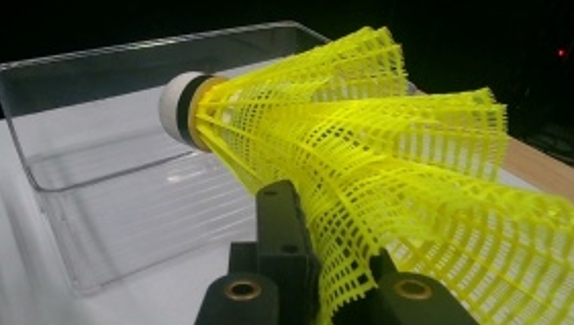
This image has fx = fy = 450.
- Find the distance between pixel 552,74 and the camera.
[a] 179 centimetres [b] 100 centimetres [c] 56 centimetres
- [a]
- How much more remote from the camera is pixel 270,9 than pixel 131,297?
[a] 88 centimetres [b] 170 centimetres [c] 330 centimetres [d] 45 centimetres
- [a]
- What depth would a depth sensor at the camera report for pixel 536,99?
[a] 182 centimetres [b] 88 centimetres
- [a]
- Please give distance of pixel 52,264 from pixel 39,103.
[a] 28 centimetres [b] 13 centimetres [c] 60 centimetres
- [b]
- distance camera pixel 52,264
[a] 26 centimetres [b] 17 centimetres [c] 12 centimetres
- [a]
- Where along the depth axis is pixel 201,246, counting from the camera?
[a] 19 centimetres [b] 29 centimetres
- [b]
